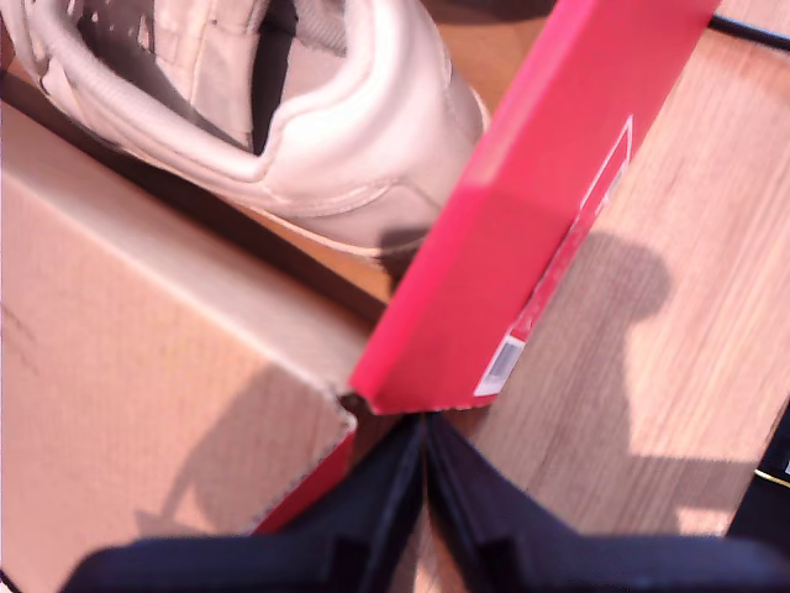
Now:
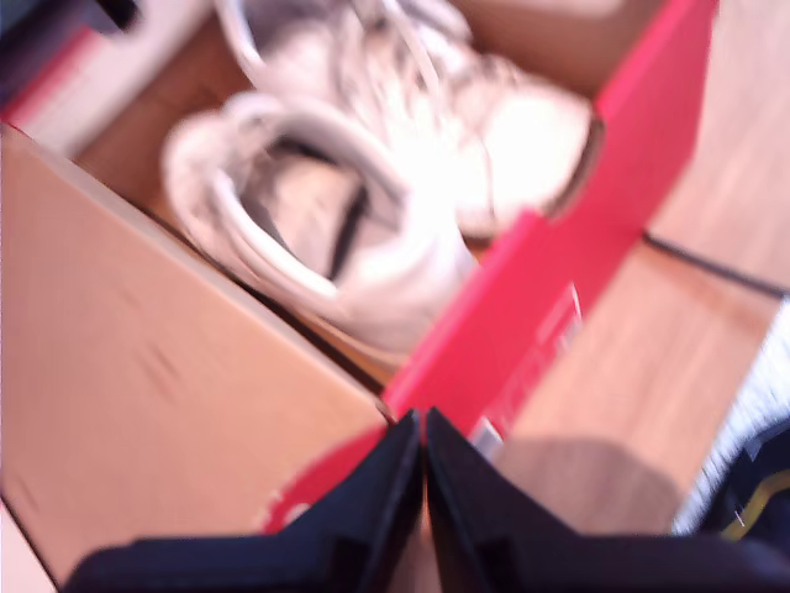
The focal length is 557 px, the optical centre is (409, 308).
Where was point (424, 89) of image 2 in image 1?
out of view
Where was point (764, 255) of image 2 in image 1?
out of view
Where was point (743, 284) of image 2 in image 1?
out of view
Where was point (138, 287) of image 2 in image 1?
out of view
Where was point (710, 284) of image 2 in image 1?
out of view
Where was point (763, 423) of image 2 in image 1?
out of view
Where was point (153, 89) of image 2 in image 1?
out of view
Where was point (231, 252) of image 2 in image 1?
[103, 120]
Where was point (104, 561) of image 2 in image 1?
on the gripper
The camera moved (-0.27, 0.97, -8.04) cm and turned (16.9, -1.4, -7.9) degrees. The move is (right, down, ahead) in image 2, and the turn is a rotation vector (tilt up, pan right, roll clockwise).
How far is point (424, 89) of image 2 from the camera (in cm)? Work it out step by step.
Same point in image 1: out of view, so can't triangulate
Depth ≈ 28.2 cm
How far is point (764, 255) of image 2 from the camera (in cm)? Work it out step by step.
Same point in image 1: out of view, so can't triangulate
Depth ≈ 26.8 cm
